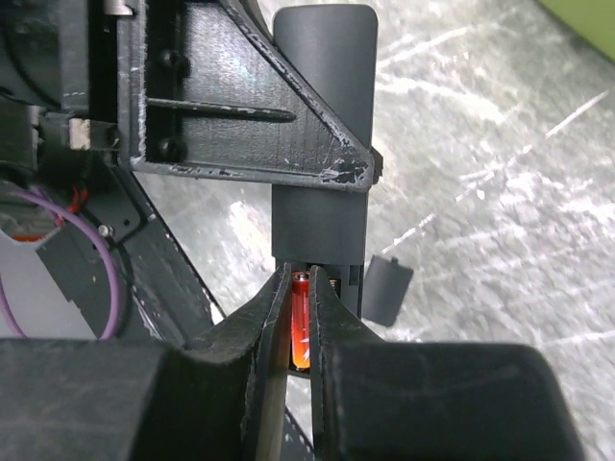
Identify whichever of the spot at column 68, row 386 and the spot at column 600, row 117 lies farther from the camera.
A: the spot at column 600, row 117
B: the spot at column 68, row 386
A
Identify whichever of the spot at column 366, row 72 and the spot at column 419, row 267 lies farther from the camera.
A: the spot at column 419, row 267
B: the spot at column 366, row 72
A
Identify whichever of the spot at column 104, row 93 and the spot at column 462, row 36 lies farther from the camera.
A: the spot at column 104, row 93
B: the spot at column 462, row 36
B
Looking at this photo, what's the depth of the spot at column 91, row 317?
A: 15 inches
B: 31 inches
A
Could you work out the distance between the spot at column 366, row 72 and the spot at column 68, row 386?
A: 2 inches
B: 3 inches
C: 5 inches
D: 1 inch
C
